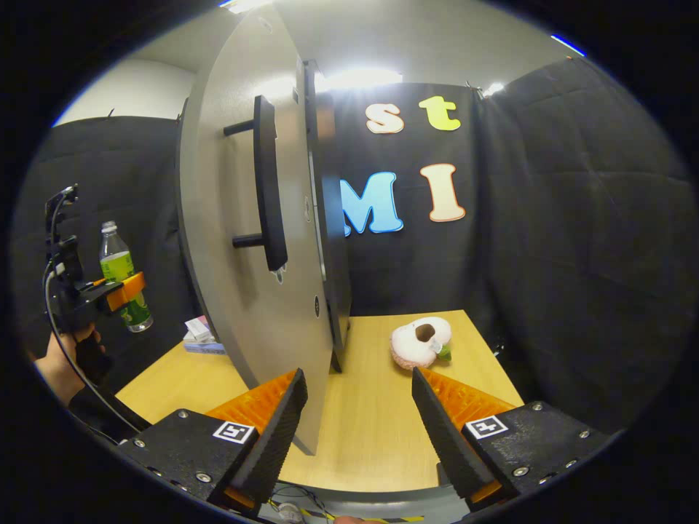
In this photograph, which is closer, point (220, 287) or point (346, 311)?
point (220, 287)

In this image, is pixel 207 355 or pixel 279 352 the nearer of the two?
pixel 279 352

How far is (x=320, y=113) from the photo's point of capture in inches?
16.86

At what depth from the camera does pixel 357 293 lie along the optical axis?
1.018 m

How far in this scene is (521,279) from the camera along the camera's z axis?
719mm

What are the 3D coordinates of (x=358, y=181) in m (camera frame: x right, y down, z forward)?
(0.040, -0.414, 0.993)

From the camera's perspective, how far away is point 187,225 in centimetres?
10.3

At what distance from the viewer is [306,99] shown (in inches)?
14.78

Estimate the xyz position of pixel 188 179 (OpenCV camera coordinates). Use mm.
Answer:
(-88, -52, 96)

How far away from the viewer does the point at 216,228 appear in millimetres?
123

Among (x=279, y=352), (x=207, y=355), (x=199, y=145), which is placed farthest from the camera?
(x=207, y=355)

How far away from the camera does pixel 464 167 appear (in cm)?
88.8

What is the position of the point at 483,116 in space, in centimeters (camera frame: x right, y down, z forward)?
(65.0, -82.3, 77.1)

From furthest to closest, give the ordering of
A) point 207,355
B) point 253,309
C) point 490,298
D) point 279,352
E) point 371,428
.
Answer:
point 490,298, point 207,355, point 371,428, point 279,352, point 253,309

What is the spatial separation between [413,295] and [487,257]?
388 mm

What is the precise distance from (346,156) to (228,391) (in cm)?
114.0

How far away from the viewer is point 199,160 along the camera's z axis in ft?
0.323

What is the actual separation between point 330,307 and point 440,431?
0.437 m

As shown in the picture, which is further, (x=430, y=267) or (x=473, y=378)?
(x=430, y=267)

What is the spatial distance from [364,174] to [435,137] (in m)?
0.419

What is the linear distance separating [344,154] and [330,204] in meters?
0.636

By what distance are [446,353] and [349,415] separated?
0.299 meters

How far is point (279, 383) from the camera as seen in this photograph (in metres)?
0.120
